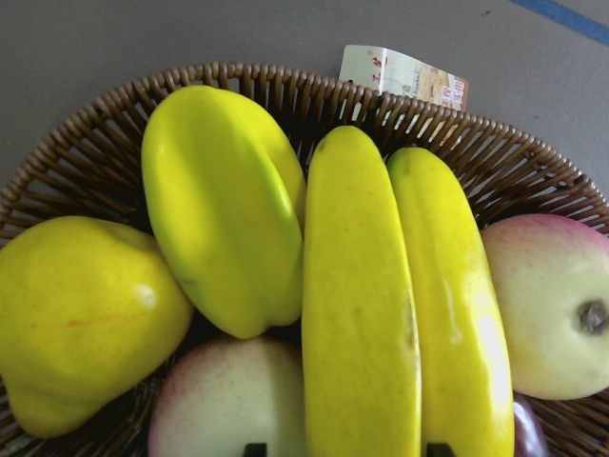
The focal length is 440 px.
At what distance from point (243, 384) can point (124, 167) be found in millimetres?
108

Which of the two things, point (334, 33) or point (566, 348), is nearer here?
point (566, 348)

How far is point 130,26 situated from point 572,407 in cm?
30.3

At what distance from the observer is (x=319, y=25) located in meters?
0.230

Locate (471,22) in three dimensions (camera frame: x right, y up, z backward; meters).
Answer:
(0.091, 0.113, -0.242)

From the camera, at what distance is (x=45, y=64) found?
0.691 feet

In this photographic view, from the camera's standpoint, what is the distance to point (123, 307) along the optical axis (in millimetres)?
145

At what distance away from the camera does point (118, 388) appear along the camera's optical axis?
0.152m

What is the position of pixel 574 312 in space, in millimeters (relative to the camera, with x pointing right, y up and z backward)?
(104, -33, -169)

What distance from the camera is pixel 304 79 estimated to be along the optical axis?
0.185 metres

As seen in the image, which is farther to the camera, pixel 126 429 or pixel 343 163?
pixel 126 429

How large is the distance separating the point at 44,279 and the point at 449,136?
0.174m

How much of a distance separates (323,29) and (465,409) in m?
0.190

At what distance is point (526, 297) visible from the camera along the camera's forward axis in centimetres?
17.1

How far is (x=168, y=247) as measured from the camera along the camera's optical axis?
154 millimetres

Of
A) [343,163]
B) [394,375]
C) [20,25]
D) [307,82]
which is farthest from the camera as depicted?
[20,25]

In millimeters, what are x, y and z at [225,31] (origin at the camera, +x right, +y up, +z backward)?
(-40, 99, -223)

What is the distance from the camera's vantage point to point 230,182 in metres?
0.155

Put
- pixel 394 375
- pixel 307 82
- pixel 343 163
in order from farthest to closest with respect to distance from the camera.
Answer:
pixel 307 82
pixel 343 163
pixel 394 375

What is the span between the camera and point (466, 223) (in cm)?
17.3

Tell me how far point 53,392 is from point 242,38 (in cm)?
17.8

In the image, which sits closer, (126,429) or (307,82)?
(307,82)

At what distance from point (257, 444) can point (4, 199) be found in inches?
5.31
